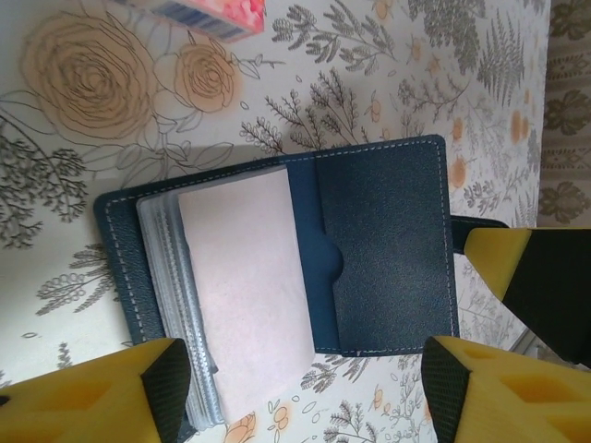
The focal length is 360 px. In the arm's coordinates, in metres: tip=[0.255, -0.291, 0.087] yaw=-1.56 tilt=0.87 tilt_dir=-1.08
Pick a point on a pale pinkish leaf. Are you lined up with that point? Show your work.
Pale pinkish leaf: pixel (249, 295)
Where the gripper would land if it went straight down: (205, 312)
Offset right in the picture ≈ 0.020 m
Offset up in the picture ≈ 0.001 m
Picture right, in the arm's axes = (cos(yaw), sin(yaw)) = (cos(-1.56), sin(-1.56)) = (0.011, -1.000)
Picture up, in the arm's axes = (-sin(yaw), cos(yaw)) = (1.000, 0.011)
Move = offset right * picture right + offset up * picture up = 0.020 * (0.011, -1.000) + 0.001 * (1.000, 0.011) = (0.001, -0.020) m
Target = tip + move = (0.255, -0.291) + (0.001, -0.020) = (0.256, -0.311) m
Distance to move = sqrt(0.001^2 + (-0.020)^2) = 0.02002 m
Lined up (within 0.02 m)? 0.02002 >= 0.02, so no
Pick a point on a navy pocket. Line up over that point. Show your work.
Navy pocket: pixel (389, 240)
Where the gripper would land if it went straight down: (205, 312)
Offset right in the picture ≈ 0.081 m
Offset up in the picture ≈ 0.018 m
Picture right, in the arm's axes = (cos(yaw), sin(yaw)) = (cos(-1.56), sin(-1.56)) = (0.011, -1.000)
Picture up, in the arm's axes = (-sin(yaw), cos(yaw)) = (1.000, 0.011)
Move = offset right * picture right + offset up * picture up = 0.081 * (0.011, -1.000) + 0.018 * (1.000, 0.011) = (0.019, -0.081) m
Target = tip + move = (0.255, -0.291) + (0.019, -0.081) = (0.274, -0.372) m
Distance to move = sqrt(0.019^2 + (-0.081)^2) = 0.083 m
Lined up before the move (within 0.02 m)? 0.083 >= 0.02, so no
